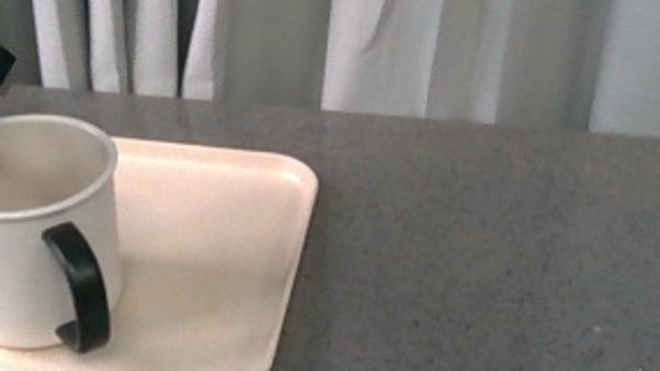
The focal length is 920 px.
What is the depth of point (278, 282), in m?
0.51
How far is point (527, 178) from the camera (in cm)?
60.5
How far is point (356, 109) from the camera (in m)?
0.68
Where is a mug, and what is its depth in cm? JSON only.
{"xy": [26, 236], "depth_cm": 40.4}
